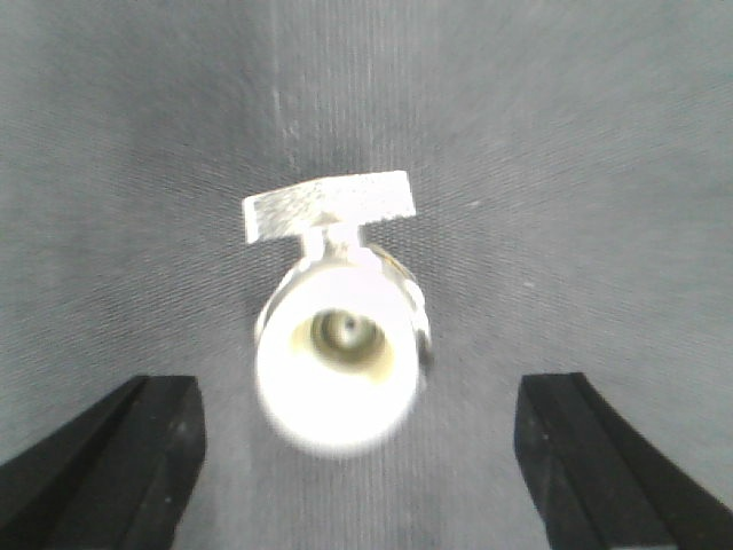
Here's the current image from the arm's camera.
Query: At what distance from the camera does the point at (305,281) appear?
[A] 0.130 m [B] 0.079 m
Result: A
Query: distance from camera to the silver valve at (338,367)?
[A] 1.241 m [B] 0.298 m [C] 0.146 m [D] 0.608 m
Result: C
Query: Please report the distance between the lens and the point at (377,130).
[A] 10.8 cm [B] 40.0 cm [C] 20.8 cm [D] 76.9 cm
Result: C
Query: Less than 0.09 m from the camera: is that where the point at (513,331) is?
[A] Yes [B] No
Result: B
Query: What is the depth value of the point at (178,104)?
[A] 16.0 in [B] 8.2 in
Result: B
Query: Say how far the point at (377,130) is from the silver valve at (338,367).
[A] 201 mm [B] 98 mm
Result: B
